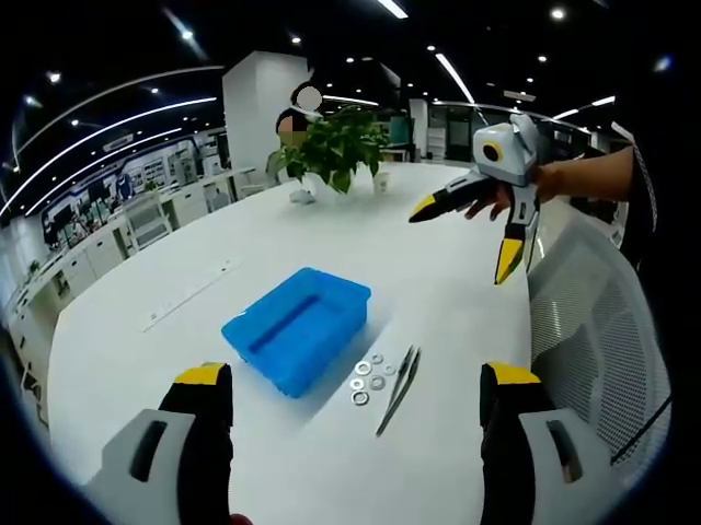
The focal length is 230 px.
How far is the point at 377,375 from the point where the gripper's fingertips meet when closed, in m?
0.145

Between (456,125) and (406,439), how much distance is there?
6715 mm

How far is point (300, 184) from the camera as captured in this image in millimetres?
1173

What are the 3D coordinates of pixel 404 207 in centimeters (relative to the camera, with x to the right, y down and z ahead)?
(16.1, -18.5, 73.1)

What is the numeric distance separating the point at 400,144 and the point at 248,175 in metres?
2.404

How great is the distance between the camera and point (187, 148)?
3.365 metres

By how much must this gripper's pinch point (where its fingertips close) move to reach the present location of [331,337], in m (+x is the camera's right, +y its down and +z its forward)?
(-0.030, 0.022, 0.128)

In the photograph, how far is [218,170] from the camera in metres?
2.939

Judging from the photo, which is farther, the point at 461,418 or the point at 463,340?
the point at 463,340

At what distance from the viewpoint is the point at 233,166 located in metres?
3.188

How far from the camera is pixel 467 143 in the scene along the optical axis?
509.3cm

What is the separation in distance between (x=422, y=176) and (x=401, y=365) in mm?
1181

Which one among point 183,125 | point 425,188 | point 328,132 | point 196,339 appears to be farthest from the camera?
point 183,125

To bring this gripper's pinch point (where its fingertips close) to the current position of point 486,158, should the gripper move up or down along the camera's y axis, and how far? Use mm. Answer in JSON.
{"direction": "up", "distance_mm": 184}

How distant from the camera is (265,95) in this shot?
99.25 inches

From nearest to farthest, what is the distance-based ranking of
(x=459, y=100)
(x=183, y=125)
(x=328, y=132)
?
(x=328, y=132) < (x=183, y=125) < (x=459, y=100)

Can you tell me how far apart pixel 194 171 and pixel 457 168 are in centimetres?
321.8

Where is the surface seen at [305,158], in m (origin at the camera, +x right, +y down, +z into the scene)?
(-0.154, -0.322, 0.641)

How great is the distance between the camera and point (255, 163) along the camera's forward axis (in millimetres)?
3016

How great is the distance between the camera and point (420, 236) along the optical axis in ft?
1.767

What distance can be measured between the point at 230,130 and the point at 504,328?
4.147m

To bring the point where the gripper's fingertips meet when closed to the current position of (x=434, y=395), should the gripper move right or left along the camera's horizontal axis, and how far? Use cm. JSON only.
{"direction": "right", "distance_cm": 8.1}

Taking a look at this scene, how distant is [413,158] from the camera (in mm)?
1816

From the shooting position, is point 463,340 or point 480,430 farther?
point 463,340

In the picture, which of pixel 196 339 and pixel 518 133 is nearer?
pixel 518 133

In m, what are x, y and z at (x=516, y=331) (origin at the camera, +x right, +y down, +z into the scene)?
(0.231, 0.098, 0.264)

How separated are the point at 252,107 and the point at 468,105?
16.991ft
